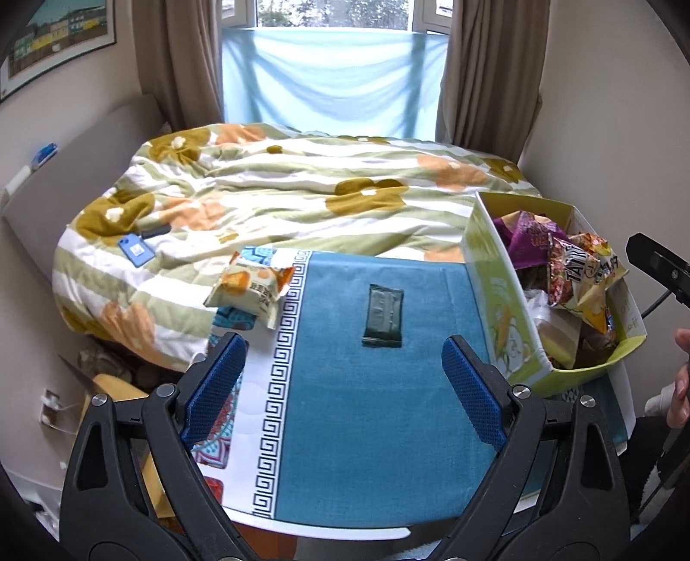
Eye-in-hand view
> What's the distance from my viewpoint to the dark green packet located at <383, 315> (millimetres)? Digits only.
362
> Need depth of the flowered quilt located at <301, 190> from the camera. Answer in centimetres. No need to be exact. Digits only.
87
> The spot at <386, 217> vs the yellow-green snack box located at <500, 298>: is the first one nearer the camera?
no
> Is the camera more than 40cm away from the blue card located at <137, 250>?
yes
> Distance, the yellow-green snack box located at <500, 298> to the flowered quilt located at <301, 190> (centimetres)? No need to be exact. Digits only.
73
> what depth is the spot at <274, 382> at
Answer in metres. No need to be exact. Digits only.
0.30
